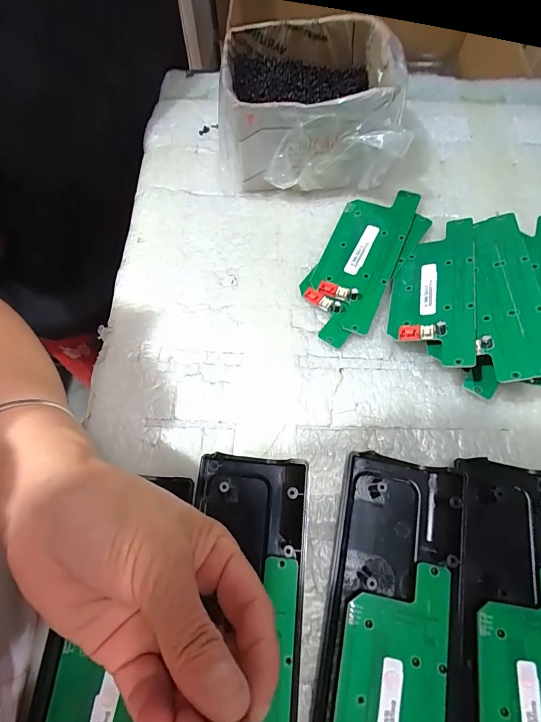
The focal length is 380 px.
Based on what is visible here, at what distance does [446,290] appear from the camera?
0.27m

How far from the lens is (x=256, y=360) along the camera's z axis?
0.28 meters

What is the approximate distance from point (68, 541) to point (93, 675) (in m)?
0.11

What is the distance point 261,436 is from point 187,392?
60 millimetres

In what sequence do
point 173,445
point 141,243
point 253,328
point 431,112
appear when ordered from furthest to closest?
point 431,112
point 141,243
point 253,328
point 173,445

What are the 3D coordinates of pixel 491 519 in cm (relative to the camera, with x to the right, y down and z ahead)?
(13.5, 9.7, 23.2)

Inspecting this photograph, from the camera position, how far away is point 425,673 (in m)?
0.20

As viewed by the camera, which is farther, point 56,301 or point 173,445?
point 56,301

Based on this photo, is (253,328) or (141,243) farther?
(141,243)

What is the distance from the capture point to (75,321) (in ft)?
1.78

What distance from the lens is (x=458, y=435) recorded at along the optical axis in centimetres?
25.4

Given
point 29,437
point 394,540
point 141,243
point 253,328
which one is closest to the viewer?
point 29,437

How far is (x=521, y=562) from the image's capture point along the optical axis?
22.5 centimetres

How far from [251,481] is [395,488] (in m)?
0.09

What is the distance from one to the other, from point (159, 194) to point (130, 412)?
0.634 ft

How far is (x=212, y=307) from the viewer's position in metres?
0.29

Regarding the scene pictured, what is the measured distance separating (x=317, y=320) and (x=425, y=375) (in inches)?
3.41

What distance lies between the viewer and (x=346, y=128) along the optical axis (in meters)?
0.28

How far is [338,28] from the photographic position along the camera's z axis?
0.982 feet

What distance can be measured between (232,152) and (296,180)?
56 millimetres

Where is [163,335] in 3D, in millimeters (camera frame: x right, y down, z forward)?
(-79, -19, 281)

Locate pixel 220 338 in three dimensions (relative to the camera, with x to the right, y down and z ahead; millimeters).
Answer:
(-37, -17, 282)
